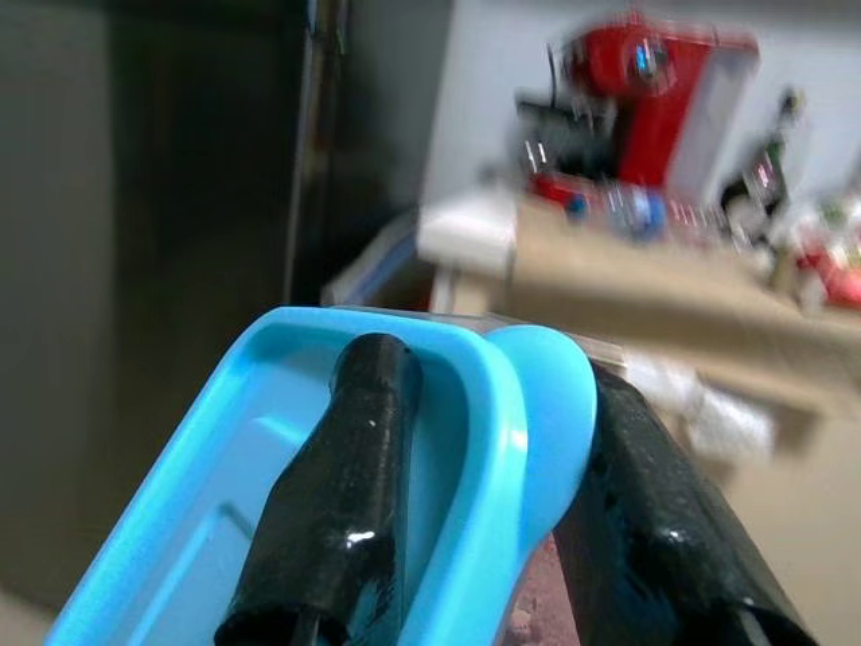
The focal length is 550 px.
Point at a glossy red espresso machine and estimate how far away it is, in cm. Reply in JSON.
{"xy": [674, 77], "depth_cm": 74.8}
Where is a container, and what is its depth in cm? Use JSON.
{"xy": [506, 407], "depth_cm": 7.6}
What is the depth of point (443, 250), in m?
0.537
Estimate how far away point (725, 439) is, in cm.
51.8
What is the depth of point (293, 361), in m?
0.140
